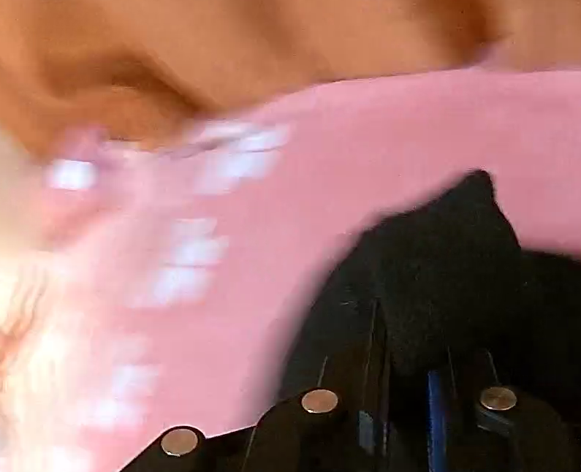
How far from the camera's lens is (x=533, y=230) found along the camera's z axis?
9.93 inches

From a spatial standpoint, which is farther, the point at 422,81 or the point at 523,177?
the point at 422,81

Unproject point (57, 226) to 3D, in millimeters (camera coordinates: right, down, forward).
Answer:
(-431, -8, 746)

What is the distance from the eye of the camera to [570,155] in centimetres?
26.2

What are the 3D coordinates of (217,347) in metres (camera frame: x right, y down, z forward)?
(-0.065, 0.094, 0.374)

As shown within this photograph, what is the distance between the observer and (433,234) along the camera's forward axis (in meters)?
0.121

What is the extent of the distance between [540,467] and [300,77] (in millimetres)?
475

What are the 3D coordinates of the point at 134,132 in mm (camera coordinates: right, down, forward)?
(-237, -145, 630)

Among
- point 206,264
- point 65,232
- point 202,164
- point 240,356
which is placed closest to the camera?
point 240,356

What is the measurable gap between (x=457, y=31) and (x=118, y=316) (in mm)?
475

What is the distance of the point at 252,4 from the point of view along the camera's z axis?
40.6 cm

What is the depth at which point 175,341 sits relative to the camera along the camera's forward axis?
41.3cm

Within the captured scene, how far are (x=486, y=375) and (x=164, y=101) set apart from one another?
56.6 centimetres

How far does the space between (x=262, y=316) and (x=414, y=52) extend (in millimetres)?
275

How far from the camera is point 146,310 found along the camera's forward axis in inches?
18.70

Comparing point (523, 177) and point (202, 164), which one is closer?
point (523, 177)

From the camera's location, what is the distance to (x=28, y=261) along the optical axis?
29.90 inches

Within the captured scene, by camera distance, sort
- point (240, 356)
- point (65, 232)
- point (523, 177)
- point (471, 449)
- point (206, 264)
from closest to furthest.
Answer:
point (471, 449) → point (523, 177) → point (240, 356) → point (206, 264) → point (65, 232)

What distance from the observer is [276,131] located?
20.48 inches

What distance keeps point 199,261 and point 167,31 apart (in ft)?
0.800

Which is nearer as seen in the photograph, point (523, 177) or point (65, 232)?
point (523, 177)

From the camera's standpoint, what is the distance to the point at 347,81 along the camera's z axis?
1.511 ft

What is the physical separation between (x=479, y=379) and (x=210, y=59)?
1.539 ft
